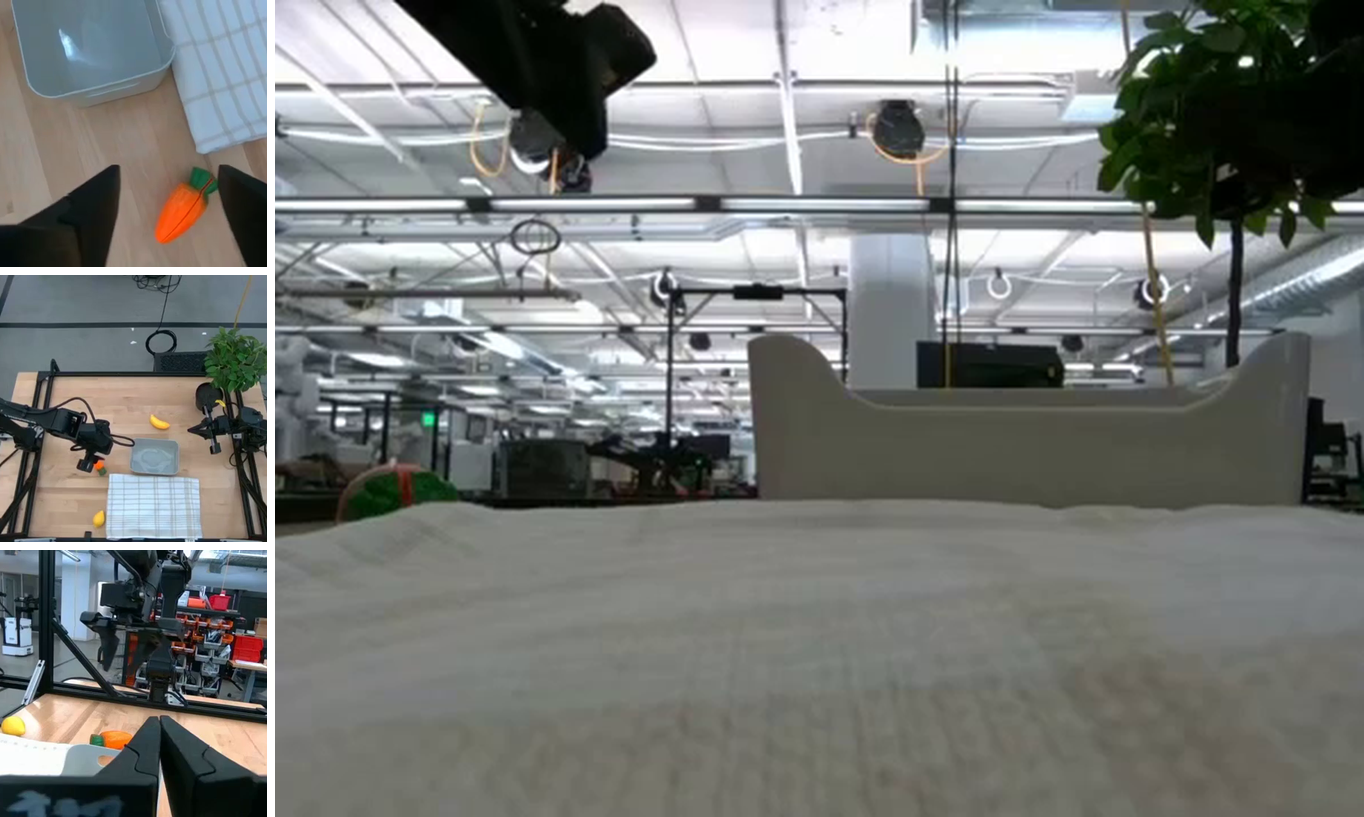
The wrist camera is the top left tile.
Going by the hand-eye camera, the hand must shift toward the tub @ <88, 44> up.
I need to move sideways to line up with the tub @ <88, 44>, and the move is 8.6 centimeters left.
